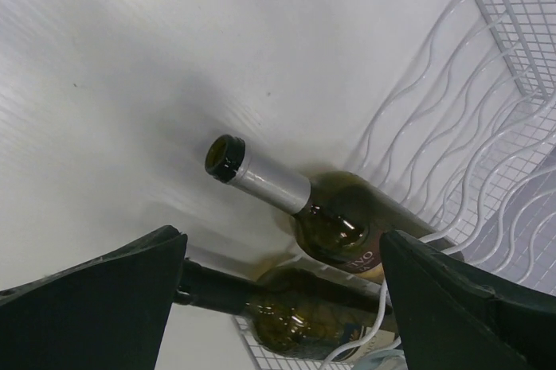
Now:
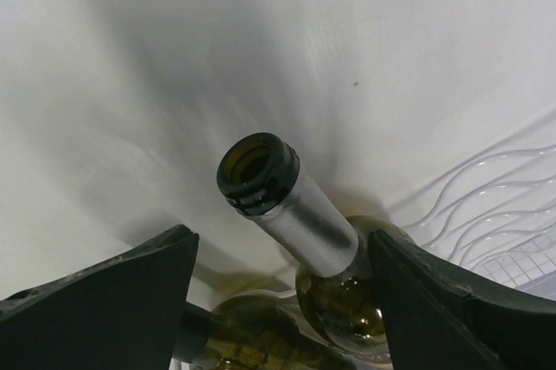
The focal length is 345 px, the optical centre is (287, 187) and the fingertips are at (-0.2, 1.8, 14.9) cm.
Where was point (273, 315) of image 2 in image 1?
[294, 271]
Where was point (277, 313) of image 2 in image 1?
[297, 270]
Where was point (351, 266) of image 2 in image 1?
[310, 197]
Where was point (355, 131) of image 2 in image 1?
[285, 122]
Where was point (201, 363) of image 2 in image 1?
[248, 313]
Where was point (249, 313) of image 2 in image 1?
[276, 275]
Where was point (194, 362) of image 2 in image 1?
[243, 313]
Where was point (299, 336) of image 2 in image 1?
[319, 280]
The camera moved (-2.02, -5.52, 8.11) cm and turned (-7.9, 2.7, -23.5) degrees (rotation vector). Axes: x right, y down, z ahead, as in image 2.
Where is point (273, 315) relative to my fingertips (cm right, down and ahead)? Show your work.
Match in image 1: (294, 271)
Lens distortion: small
Corrected for the turn = (294, 271) rotated by (7.9, -2.7, 23.5) degrees = (254, 216)
Shift in y = 216 - 315 = -99 px
Pixels from centre = 216 - 187 = 29 px
Depth = (focal length × move down - pixels from centre × move ahead) / shift = (345 × (-5.52) - 29 × 8.11) / (-99) = (-1904.4 - 235.19) / (-99) = -2139.59 / (-99) = 21.6 cm
Right of the camera = (x - centre x) × depth / focal length = (273 - 287) × 21.6 / 345 = -0.9 cm
Down from the camera = (y - centre y) × depth / focal length = (315 - 187) × 21.6 / 345 = 8.0 cm
Offset = (right, down, depth) - fingertips = (-0.9, 8.0, 21.6) - (-0.2, 1.8, 14.9) = (-0.7, 6.2, 6.7) cm
Between the fingers? no
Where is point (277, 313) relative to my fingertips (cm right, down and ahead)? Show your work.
Match in image 1: (297, 270)
Lens distortion: small
Corrected for the turn = (297, 270) rotated by (7.9, -2.7, 23.5) degrees = (257, 216)
Shift in y = 216 - 313 = -97 px
Pixels from centre = 216 - 187 = 29 px
Depth = (focal length × move down - pixels from centre × move ahead) / shift = (345 × (-5.52) - 29 × 8.11) / (-97) = (-1904.4 - 235.19) / (-97) = -2139.59 / (-97) = 22.1 cm
Right of the camera = (x - centre x) × depth / focal length = (277 - 287) × 22.1 / 345 = -0.6 cm
Down from the camera = (y - centre y) × depth / focal length = (313 - 187) × 22.1 / 345 = 8.1 cm
Offset = (right, down, depth) - fingertips = (-0.6, 8.1, 22.1) - (-0.2, 1.8, 14.9) = (-0.4, 6.3, 7.2) cm
Between the fingers? no
